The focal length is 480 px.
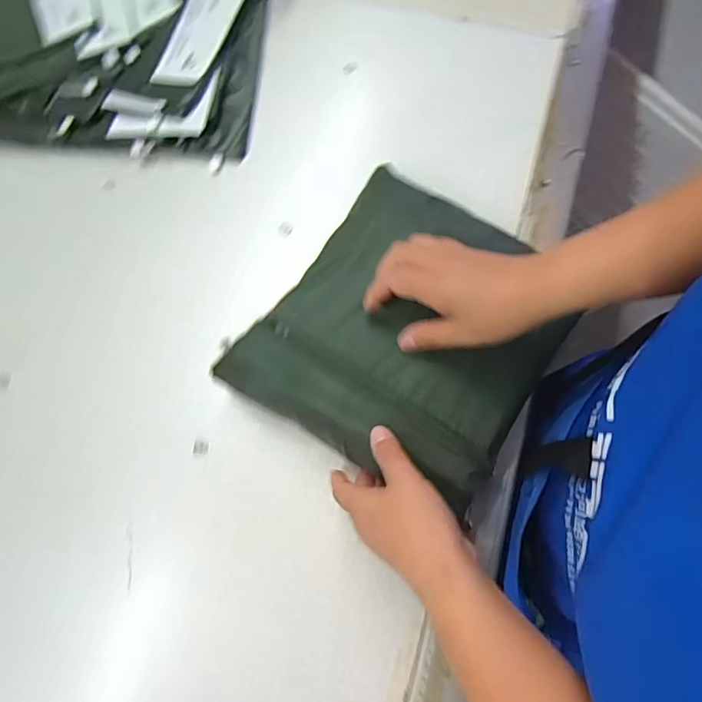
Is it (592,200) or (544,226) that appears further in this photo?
(592,200)

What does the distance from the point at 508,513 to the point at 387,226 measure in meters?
0.286

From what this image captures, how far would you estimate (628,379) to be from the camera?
0.767 feet

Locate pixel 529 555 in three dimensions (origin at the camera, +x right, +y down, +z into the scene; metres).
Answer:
(0.162, 0.186, 0.434)

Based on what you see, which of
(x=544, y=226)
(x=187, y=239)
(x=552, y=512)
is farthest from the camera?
(x=187, y=239)

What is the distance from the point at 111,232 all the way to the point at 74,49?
0.236 meters

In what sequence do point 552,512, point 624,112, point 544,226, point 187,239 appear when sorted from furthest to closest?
point 624,112 > point 187,239 > point 544,226 > point 552,512

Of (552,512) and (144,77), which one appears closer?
(552,512)

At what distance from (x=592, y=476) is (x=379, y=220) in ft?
0.961

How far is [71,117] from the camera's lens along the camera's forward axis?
0.556 m

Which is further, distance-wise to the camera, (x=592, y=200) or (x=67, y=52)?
(x=592, y=200)

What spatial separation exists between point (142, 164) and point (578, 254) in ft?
1.542

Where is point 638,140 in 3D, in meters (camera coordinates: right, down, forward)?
(0.771, -0.563, 1.282)

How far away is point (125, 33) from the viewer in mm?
585

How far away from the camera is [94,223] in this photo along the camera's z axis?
1.814ft

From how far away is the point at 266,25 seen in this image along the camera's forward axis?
607mm

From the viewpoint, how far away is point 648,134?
1269 mm

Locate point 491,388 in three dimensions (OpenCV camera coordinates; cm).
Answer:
(11.5, 3.0, 39.1)

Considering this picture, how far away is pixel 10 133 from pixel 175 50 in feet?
0.717

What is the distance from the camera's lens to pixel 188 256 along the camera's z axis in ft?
1.900

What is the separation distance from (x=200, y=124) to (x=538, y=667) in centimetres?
57.7

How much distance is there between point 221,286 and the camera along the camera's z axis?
1.962 ft

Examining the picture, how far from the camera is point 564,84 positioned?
1.922ft
